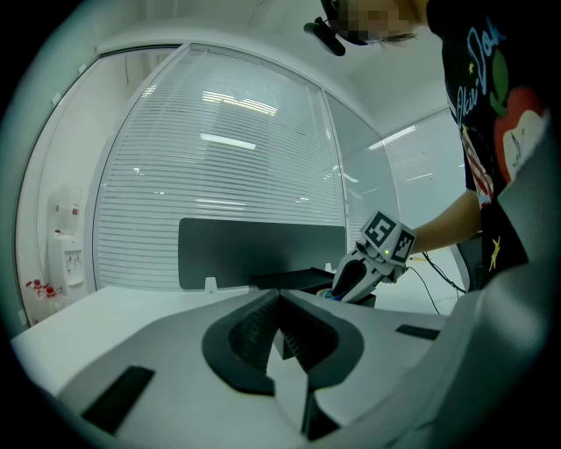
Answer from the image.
Prompt: Next: point [393, 253] or the box seen at [294, 279], which is closer to the camera?
Response: point [393, 253]

Prompt: Next: point [305, 185] or point [212, 156], which is closer to the camera?
Response: point [212, 156]

Prompt: Next: point [282, 214] or point [207, 202], which is closer to the camera?
Response: point [207, 202]

Prompt: Next: point [358, 154] or point [223, 261], which is closer to the camera?
Response: point [223, 261]

Prompt: What is the direct line distance between point [282, 214] and the box seen at [294, 279]? (in mm) Just the number.
Response: 301

